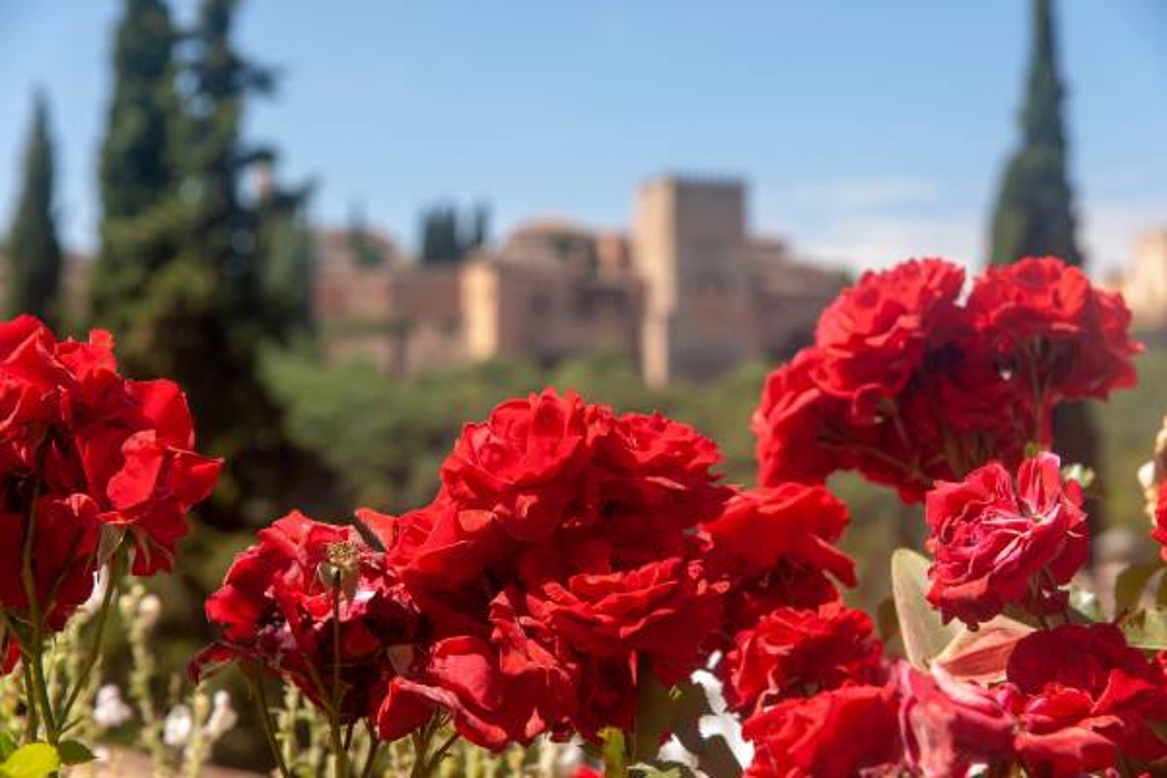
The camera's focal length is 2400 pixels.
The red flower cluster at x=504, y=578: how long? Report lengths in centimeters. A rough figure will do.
Best guess, 24 centimeters.

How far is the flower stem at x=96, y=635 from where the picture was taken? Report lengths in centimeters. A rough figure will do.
Depth: 112 centimeters.

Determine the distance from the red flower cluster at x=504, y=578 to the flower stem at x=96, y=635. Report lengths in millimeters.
approx 195 millimeters

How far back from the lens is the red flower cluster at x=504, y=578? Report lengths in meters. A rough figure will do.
It's roughly 1.10 meters from the lens.

